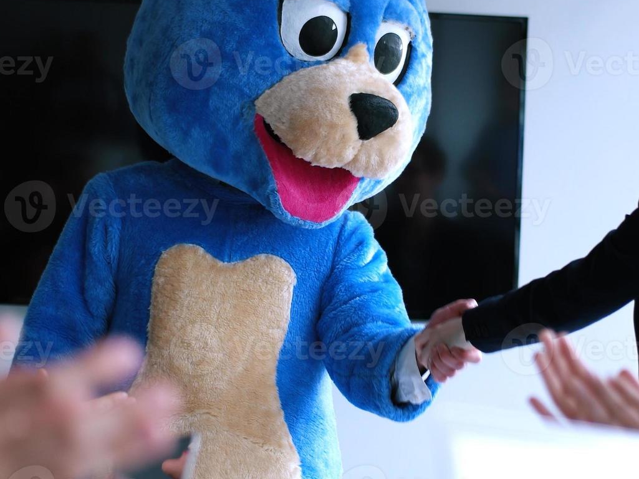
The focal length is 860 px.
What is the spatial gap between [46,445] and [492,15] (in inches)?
91.8

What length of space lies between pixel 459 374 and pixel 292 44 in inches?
60.0

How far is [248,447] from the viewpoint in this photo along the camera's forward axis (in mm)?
1413

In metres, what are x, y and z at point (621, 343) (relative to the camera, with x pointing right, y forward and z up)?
(0.96, 2.69, -0.33)

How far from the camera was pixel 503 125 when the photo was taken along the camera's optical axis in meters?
2.59

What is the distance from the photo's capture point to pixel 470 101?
8.50 feet

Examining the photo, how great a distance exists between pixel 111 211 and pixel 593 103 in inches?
67.7

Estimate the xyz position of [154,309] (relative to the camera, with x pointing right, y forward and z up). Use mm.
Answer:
(-276, 1453, -117)

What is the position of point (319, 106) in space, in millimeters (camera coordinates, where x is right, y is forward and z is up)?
(0, 1336, 207)

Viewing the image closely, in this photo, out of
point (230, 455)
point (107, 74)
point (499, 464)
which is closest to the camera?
point (230, 455)

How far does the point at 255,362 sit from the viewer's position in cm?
145

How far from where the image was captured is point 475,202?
2.59 m

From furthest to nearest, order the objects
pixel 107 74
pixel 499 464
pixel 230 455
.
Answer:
pixel 107 74 > pixel 499 464 > pixel 230 455

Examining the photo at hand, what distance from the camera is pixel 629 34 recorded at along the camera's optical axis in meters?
2.65

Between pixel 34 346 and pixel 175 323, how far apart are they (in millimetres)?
231

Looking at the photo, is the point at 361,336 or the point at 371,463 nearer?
the point at 361,336

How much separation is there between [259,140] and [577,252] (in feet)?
5.20

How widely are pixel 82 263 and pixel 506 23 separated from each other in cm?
160

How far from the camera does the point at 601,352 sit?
2.69m

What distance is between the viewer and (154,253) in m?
1.48

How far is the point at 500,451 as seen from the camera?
181cm

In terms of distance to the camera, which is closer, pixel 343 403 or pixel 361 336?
pixel 361 336
